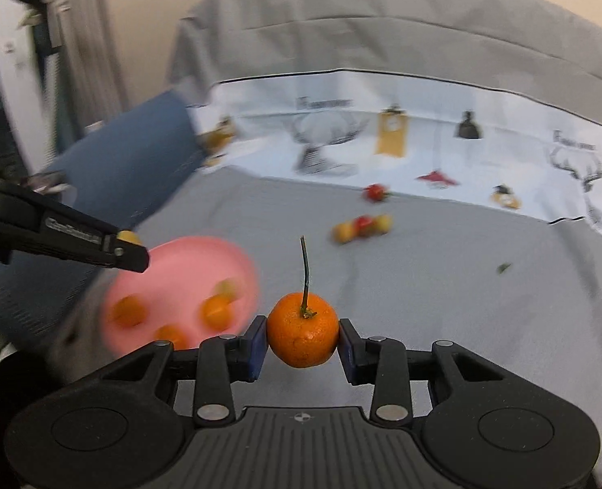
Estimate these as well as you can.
Q: Pixel column 284, row 58 is how far from the camera? (in centimeters) Leave out the unit.
A: 57.6
Q: What's the 3D distance the grey cloth at column 448, row 306 to pixel column 355, row 235? (in centimeters) Leave out the unit.
A: 16.6
Q: hey which is further back, the grey cloth at column 448, row 306 or pixel column 355, row 235
A: pixel column 355, row 235
Q: Distance from camera: which is greater, pixel column 349, row 70 or pixel column 272, row 359?
A: pixel column 349, row 70
Q: Tell me how far into the scene pixel column 446, row 116 sits, measured from the camera. (in centimeters) Leave out the unit.
A: 55.3
Q: Estimate, in the real 3D scene, the distance from pixel column 327, row 172 to pixel column 446, row 116. (in centimeters) Leave out the unit.
A: 29.1
Q: From the camera, how far is pixel column 327, row 172? (in centimeters) Leave out the unit.
A: 56.6
Q: What distance is pixel column 538, row 268 from the camera at? (in centimeters) Leave out the unit.
A: 34.2
